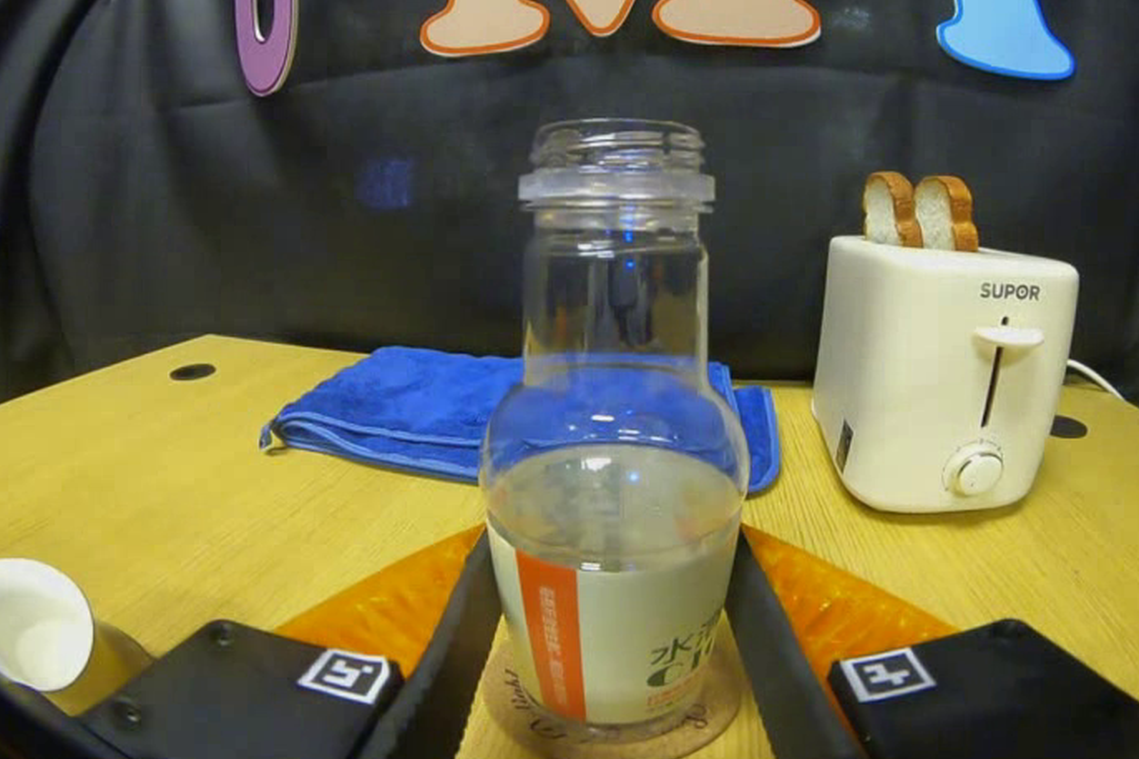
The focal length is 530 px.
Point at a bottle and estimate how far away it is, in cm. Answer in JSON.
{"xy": [615, 472], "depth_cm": 9.4}
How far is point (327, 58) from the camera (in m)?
0.45
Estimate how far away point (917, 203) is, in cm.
35.9
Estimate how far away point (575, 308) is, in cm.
9.6
